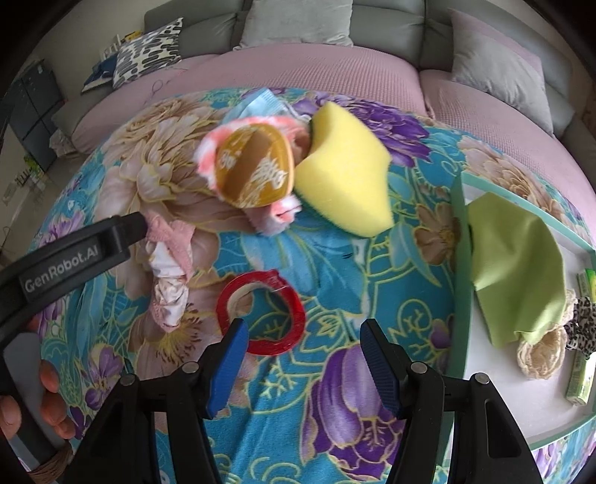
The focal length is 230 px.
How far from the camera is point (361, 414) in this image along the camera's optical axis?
0.117m

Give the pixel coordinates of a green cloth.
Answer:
(518,276)

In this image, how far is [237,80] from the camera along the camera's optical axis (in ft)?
1.105

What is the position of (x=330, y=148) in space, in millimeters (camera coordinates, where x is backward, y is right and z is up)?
(-125, 17, 69)

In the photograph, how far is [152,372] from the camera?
0.128 meters

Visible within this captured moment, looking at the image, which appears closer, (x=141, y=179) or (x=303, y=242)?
(x=303, y=242)

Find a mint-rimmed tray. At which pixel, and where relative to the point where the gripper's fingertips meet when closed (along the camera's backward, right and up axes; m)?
(460, 238), offset (-0.017, 0.121, 0.055)

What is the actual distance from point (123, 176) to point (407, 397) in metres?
0.354

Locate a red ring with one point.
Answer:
(261,313)

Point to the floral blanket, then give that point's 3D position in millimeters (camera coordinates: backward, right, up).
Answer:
[335, 428], at (-113, 21, -102)

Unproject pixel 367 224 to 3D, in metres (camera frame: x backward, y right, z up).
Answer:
(-0.140, 0.041, 0.025)

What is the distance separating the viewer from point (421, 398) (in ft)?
0.189

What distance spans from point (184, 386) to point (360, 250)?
0.457 ft

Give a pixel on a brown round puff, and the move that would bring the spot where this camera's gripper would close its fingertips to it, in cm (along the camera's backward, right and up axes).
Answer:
(257,168), offset (1.5, -2.5, 8.8)

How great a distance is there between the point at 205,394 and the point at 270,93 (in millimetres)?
261

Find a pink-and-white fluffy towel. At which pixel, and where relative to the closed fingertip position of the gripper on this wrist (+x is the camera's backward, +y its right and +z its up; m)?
(209,153), offset (0.009, -0.058, 0.104)

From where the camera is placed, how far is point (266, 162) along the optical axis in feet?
0.366

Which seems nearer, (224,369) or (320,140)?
(224,369)

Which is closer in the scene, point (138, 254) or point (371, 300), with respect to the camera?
point (371, 300)

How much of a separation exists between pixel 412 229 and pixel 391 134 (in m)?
0.136

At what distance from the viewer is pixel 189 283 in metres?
0.159

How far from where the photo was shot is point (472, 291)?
0.373 feet

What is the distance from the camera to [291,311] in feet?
0.441
